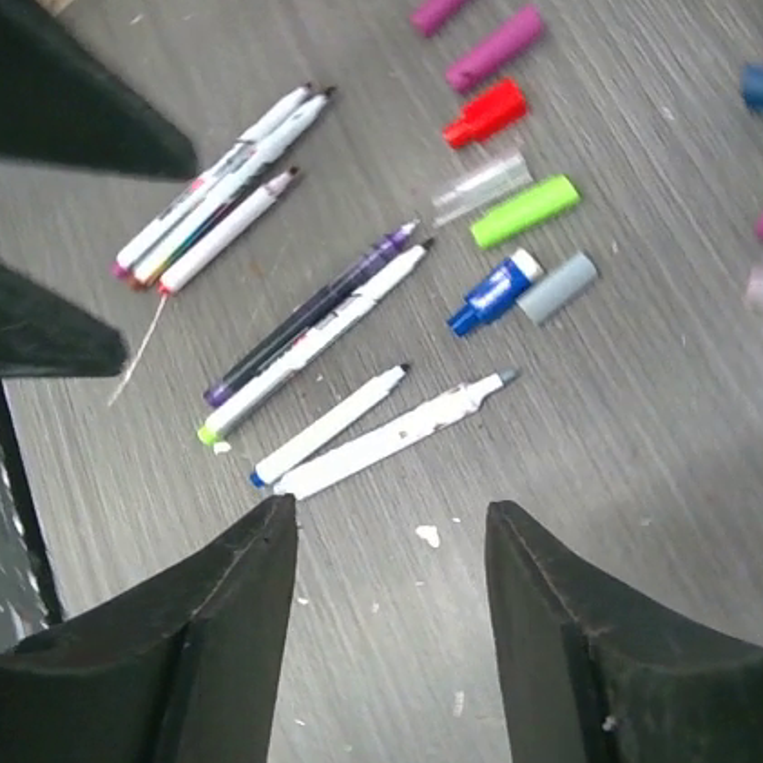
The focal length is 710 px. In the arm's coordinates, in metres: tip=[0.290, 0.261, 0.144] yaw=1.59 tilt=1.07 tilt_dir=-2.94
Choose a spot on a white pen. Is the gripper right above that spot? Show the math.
White pen: pixel (350, 410)
Where the gripper would land: (504, 530)
Gap right in the picture: about -0.061 m
Gap up in the picture: about 0.050 m
Picture right, in the arm's axes = (cos(yaw), sin(yaw)) = (cos(1.59), sin(1.59)) = (-0.019, 1.000)
Picture up, in the arm's axes = (-sin(yaw), cos(yaw)) = (-1.000, -0.019)
Move = gap right * picture right + gap up * picture up = -0.061 * (-0.019, 1.000) + 0.050 * (-1.000, -0.019) = (-0.049, -0.062) m
Target = tip + move = (0.290, 0.261) + (-0.049, -0.062) = (0.241, 0.199) m
Distance to move = sqrt((-0.049)^2 + (-0.062)^2) = 0.079 m
Lined up (within 0.02 m)? 0.079 >= 0.02, so no
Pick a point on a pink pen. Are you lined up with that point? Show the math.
Pink pen: pixel (521, 29)
Where the gripper would land: (504, 530)
Gap right in the picture: about 0.016 m
Gap up in the picture: about 0.196 m
Picture right, in the arm's axes = (cos(yaw), sin(yaw)) = (cos(1.59), sin(1.59)) = (-0.019, 1.000)
Picture up, in the arm's axes = (-sin(yaw), cos(yaw)) = (-1.000, -0.019)
Move = gap right * picture right + gap up * picture up = 0.016 * (-0.019, 1.000) + 0.196 * (-1.000, -0.019) = (-0.196, 0.012) m
Target = tip + move = (0.290, 0.261) + (-0.196, 0.012) = (0.094, 0.273) m
Distance to move = sqrt((-0.196)^2 + 0.012^2) = 0.196 m
Lined up (within 0.02 m)? 0.196 >= 0.02, so no
